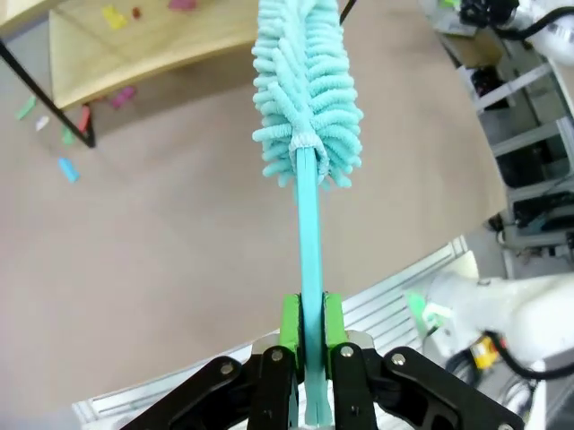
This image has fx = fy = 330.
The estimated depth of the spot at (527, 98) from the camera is 203.7 cm.
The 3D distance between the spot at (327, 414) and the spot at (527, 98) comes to 293.5 cm.
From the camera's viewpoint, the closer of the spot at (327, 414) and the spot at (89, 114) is the spot at (327, 414).
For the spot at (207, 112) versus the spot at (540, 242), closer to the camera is the spot at (207, 112).
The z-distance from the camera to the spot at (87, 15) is 33.0 cm.
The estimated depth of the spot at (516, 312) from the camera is 48.7 cm.
